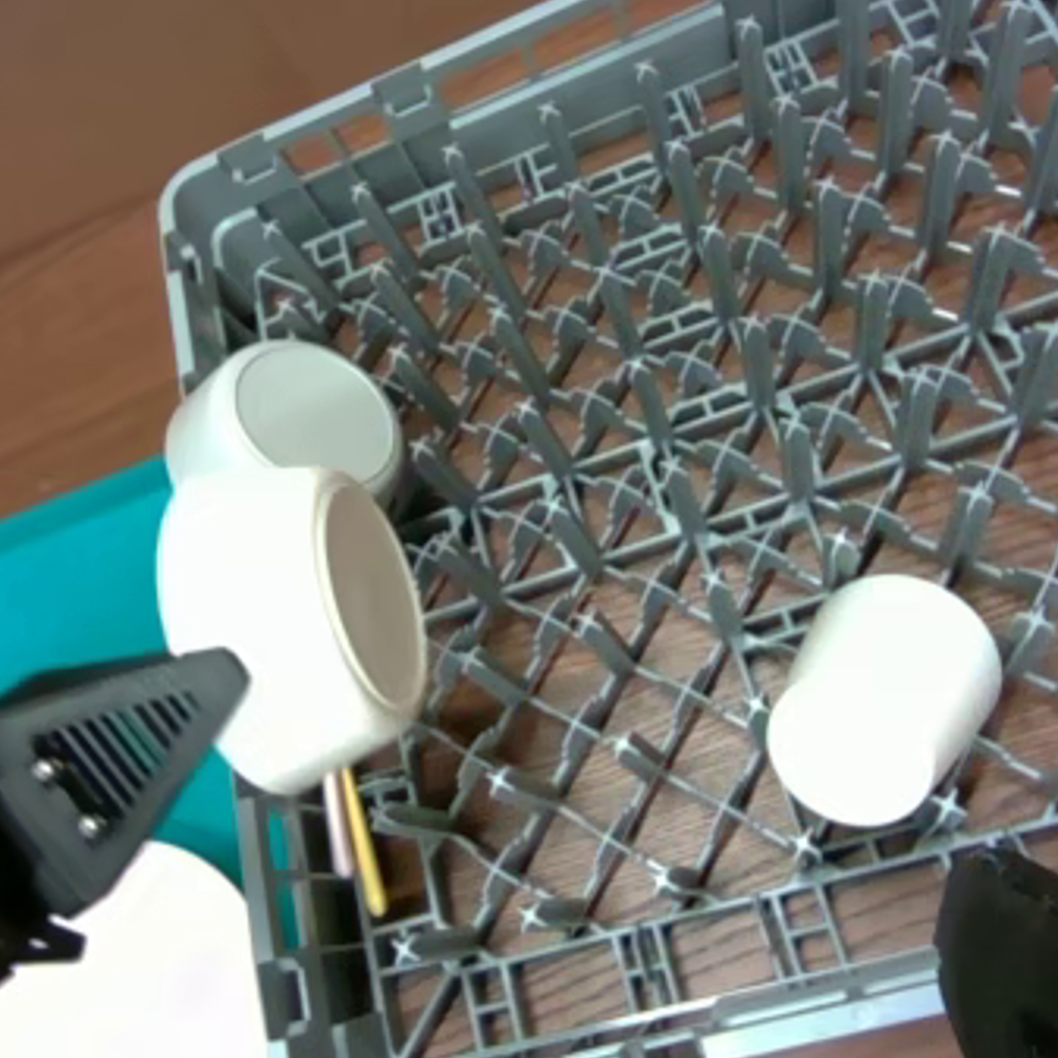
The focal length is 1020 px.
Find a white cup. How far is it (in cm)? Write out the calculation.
Position in the image: (893, 685)
Endpoints: (799, 660), (968, 744)
Size in the image = √((968 - 799)² + (744 - 660)²) = 189 px
Physical size ≈ 6.4 cm
Depth = focal length · physical size / size in the image = 1020 · 6.4 / 189 = 34.5 cm
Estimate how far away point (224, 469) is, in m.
0.460
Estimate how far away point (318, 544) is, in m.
0.320
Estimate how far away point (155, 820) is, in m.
0.301
